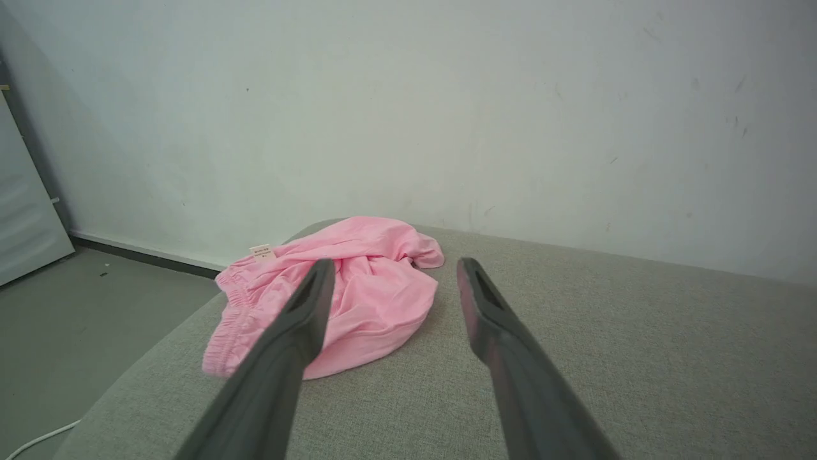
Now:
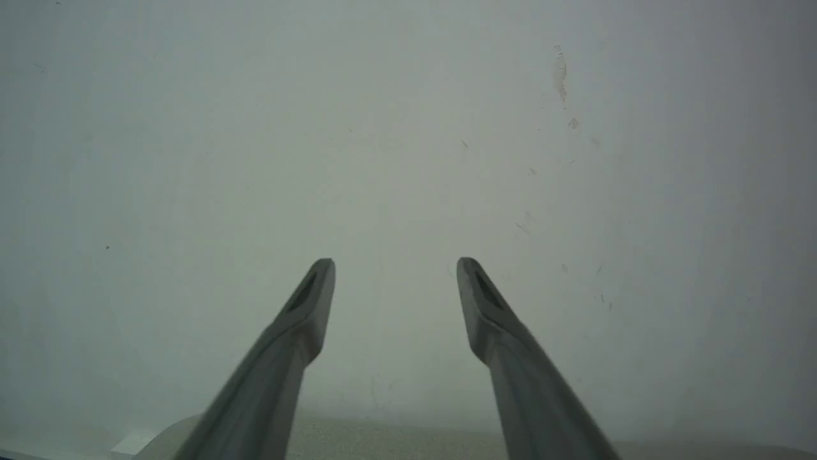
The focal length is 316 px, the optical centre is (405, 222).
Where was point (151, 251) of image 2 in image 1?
[274, 93]
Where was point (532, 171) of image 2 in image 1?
out of view
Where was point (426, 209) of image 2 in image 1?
[522, 21]
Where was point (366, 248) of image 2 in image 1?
[458, 72]
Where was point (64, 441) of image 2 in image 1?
[233, 255]
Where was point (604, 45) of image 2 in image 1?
out of view
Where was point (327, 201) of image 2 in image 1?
[419, 24]
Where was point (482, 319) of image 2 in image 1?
on the gripper
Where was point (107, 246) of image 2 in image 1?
[239, 93]
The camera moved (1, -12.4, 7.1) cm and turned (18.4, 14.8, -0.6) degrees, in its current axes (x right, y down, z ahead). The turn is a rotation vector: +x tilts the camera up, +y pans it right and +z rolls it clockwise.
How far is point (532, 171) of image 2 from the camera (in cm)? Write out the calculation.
Same point in image 1: out of view, so can't triangulate
Estimated depth ≈ 52.7 cm
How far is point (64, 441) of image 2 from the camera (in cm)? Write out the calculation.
Same point in image 1: (233, 255)
Lens distortion: too large to triangulate
Estimated depth ≈ 64.9 cm
